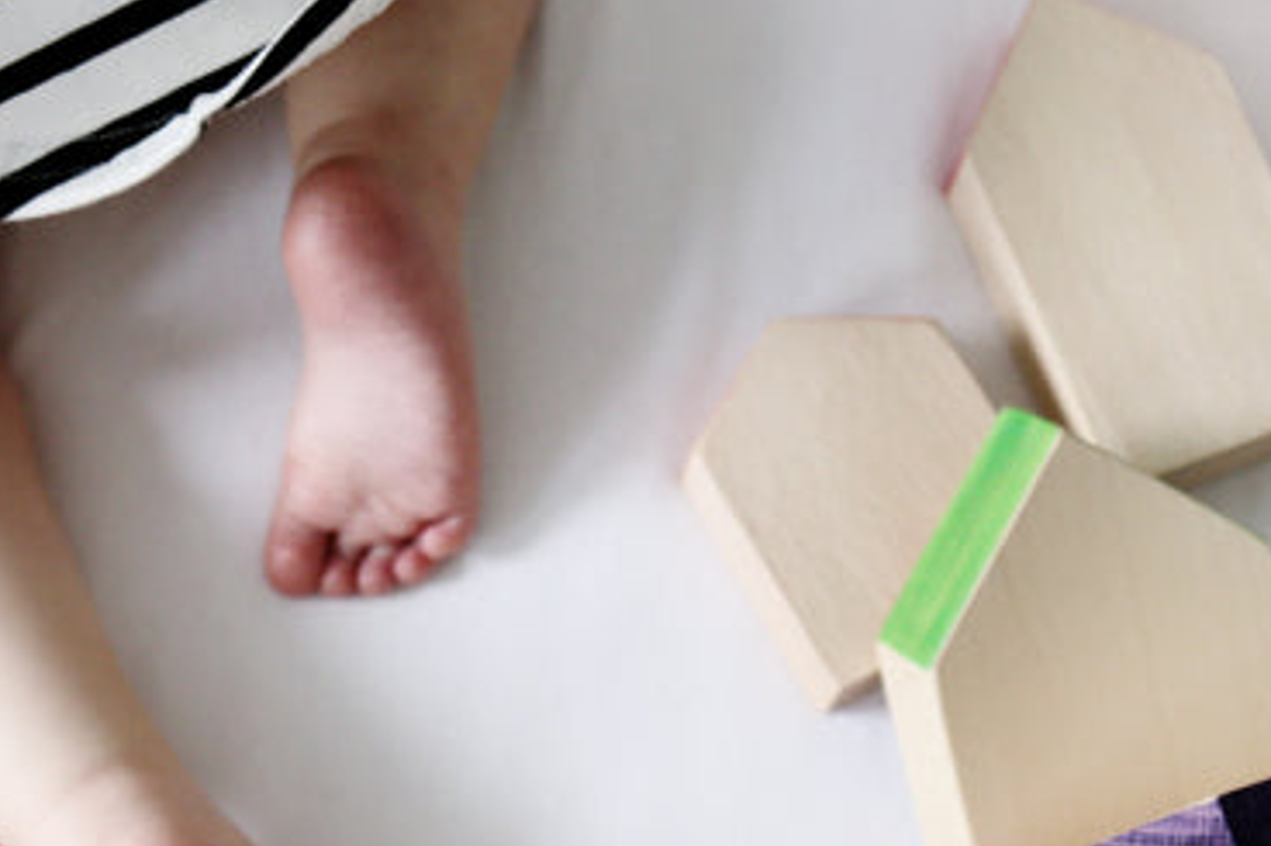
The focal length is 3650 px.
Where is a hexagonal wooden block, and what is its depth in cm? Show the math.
Position in the image: (1148, 250)
Edge pixels: (1024, 18), (1258, 454)
Size in pixels = sqrt((1258 - 1024)^2 + (454 - 18)^2) = 495 px
Actual size: about 11.4 cm
Depth = focal length * actual size / size in pixels = 3650 * 11.4 / 495 = 84.1 cm
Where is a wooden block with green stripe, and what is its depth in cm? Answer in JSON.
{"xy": [1082, 657], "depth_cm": 79.6}
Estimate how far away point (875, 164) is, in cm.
87.3
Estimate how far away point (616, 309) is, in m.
0.868
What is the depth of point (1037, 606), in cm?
79.1
